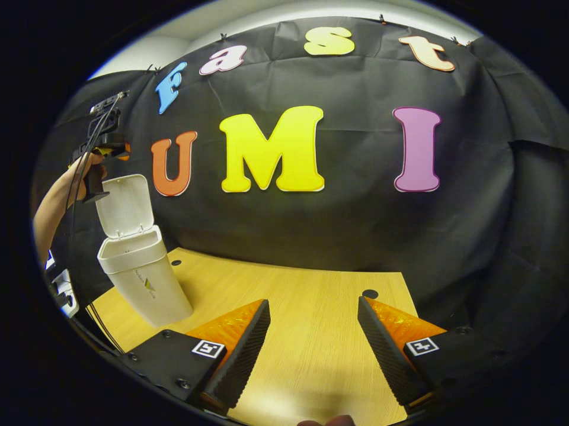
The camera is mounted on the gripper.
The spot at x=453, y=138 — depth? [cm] 35.5 cm or so.
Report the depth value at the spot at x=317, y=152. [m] Around 0.508 m.
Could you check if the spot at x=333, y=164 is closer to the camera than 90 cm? Yes.
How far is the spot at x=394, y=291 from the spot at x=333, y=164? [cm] About 49.8 cm, straight-line.
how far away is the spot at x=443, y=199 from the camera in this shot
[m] Roughly 0.417 m.
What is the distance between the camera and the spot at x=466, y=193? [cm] Somewhere near 38.1 cm.
